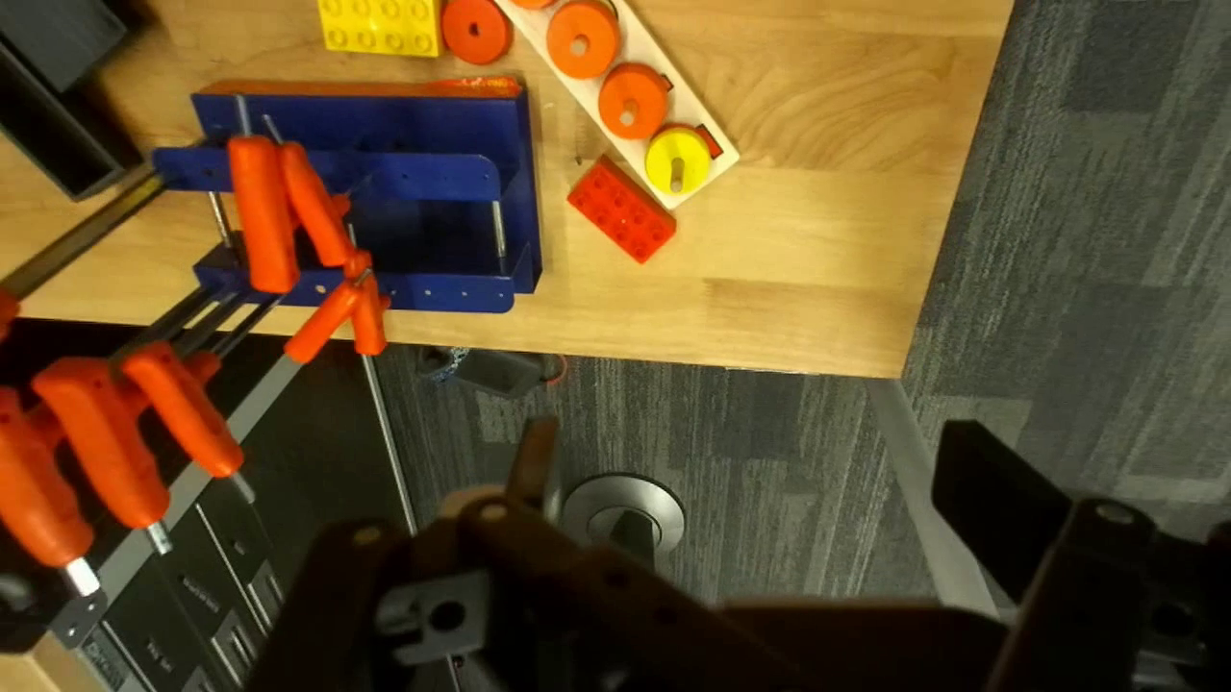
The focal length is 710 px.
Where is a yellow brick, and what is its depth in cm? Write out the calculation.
Pixel: (390, 27)
Endpoints: (322, 28), (439, 28)
Size in pixels = 439 - 322 = 117 px
Actual size: about 6.5 cm
Distance = focal length * actual size / size in pixels = 710 * 6.5 / 117 = 39.4 cm
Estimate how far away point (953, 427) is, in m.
0.154
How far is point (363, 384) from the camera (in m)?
1.552
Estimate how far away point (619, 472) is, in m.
1.857
